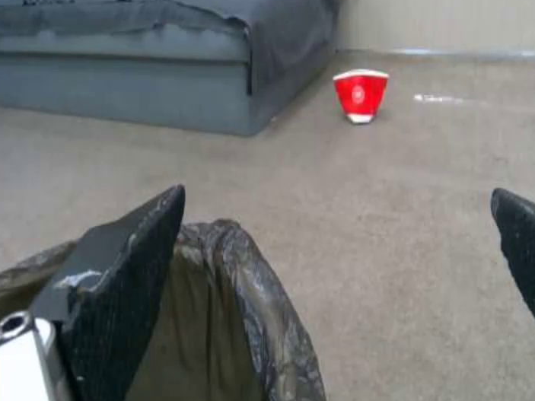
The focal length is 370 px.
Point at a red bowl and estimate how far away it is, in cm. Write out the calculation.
Pixel: (361, 87)
Edge pixels: (339, 96), (383, 96)
Span in pixels = 383 - 339 = 44 px
Physical span ~ 12.2 cm
Distance = focal length * physical span / span in pixels = 370 * 12.2 / 44 = 102.6 cm
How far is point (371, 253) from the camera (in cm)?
66.6
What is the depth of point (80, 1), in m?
1.113
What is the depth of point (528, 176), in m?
0.790
